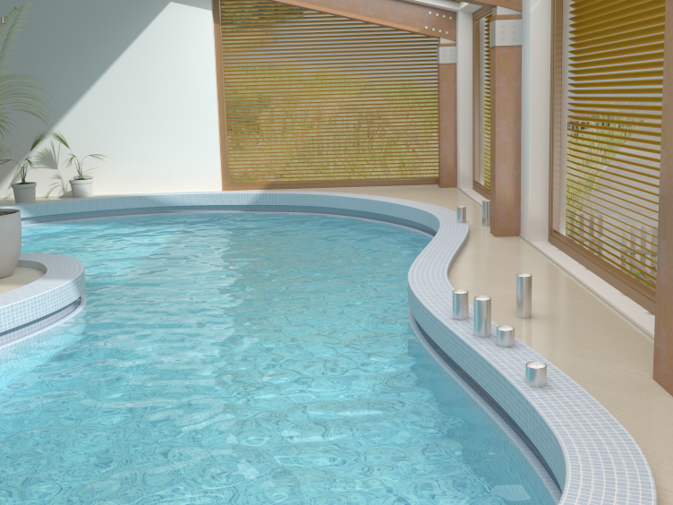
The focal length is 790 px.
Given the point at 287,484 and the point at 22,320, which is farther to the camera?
the point at 22,320

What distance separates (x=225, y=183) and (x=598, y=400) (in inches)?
436

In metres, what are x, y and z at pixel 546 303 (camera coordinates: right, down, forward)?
(1.69, 0.40, 6.44)

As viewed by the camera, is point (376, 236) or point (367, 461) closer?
point (367, 461)

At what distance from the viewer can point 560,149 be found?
8694 millimetres

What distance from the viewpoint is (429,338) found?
6.44m

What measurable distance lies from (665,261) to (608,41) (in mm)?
3842

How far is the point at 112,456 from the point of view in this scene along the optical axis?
14.7ft

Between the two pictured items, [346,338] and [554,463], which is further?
[346,338]

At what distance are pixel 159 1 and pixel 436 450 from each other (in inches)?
457

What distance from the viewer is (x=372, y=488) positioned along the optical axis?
4053 millimetres

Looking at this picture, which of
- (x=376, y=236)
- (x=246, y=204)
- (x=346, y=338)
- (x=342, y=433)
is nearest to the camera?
(x=342, y=433)

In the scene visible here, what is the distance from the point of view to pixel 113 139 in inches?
567

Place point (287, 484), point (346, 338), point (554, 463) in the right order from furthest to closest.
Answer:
point (346, 338)
point (287, 484)
point (554, 463)

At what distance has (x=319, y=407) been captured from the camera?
5.09 metres

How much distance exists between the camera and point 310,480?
4147 millimetres

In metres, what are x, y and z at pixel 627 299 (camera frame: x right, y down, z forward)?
(2.35, 0.38, 6.48)

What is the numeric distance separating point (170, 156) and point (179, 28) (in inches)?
90.7

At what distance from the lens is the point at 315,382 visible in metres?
5.53

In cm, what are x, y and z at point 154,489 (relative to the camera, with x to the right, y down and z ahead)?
(-93, 121, 409)

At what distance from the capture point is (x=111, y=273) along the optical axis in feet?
30.1

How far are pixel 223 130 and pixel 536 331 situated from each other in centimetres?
992

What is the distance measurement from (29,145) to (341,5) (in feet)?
20.5
